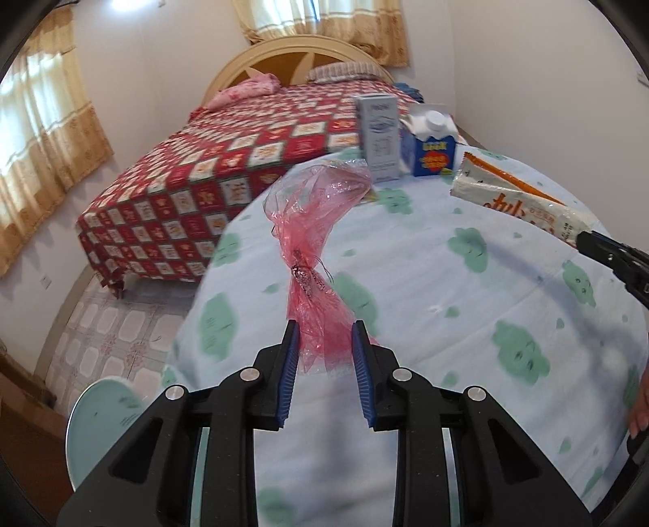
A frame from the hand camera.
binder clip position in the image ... No binder clip visible.
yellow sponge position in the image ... Not visible.
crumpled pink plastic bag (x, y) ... (314, 227)
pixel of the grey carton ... (378, 136)
